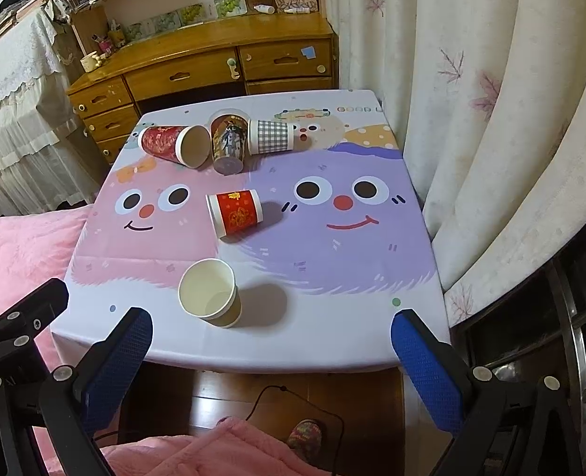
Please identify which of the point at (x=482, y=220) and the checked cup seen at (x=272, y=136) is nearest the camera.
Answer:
Looks like the point at (x=482, y=220).
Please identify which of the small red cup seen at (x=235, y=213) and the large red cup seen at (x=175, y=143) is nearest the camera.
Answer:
Looks like the small red cup.
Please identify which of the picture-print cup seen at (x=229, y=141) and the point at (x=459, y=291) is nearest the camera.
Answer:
Looks like the point at (x=459, y=291).
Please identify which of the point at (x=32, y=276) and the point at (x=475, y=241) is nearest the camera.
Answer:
Looks like the point at (x=475, y=241).
